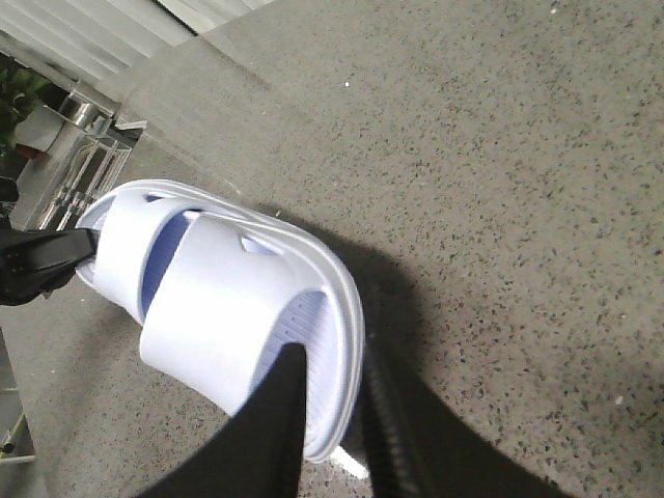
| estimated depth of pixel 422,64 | 381 mm. |
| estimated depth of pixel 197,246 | 269 mm. |
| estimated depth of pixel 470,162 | 302 mm. |
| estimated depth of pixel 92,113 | 1062 mm. |
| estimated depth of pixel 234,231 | 274 mm. |
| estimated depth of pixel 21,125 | 1451 mm. |
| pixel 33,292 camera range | 396 mm. |
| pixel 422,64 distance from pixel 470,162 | 117 mm. |
